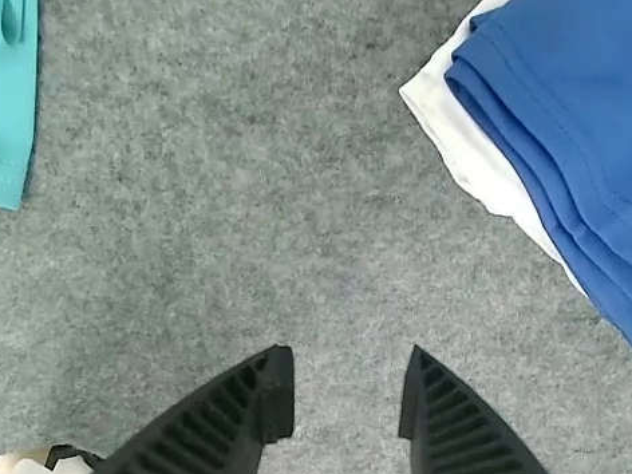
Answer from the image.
Give me the range from the camera to the folded blue shirt located at (624, 106). (Unit: meters) Use a full sentence.
Answer: The depth of the folded blue shirt located at (624, 106) is 0.225 m.
Camera-wise, the point at (291, 269) or the point at (430, 392), which is closer? Use a full sentence.
Answer: Of the point at (291, 269) and the point at (430, 392), the one in front from the camera's view is the point at (430, 392).
Measure how far the folded blue shirt located at (624, 106) and the white shirt located at (484, 166) are from each other. (Unit: meters) Use a full sentence.
Answer: The distance of the folded blue shirt located at (624, 106) from the white shirt located at (484, 166) is about 0.054 m.
Report the depth value at the white shirt located at (484, 166). (Unit: meters) Use a full sentence.
Answer: From the lens, the white shirt located at (484, 166) is about 0.241 m away.
camera to the point at (459, 213) distance pls
(Unit: meters) Use a full sentence.
Answer: Relative to the camera, the point at (459, 213) sits at a depth of 0.264 m.
